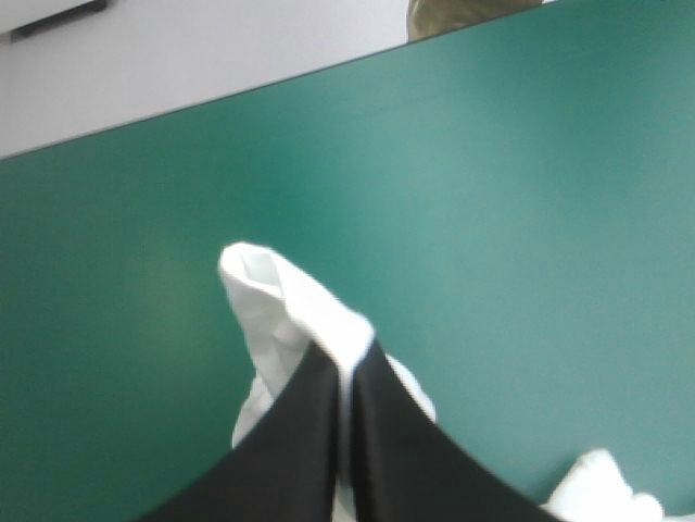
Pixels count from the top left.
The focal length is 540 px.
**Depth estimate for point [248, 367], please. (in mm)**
290 mm.

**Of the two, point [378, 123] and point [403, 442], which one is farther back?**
Point [378, 123].

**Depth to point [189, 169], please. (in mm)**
364 mm.

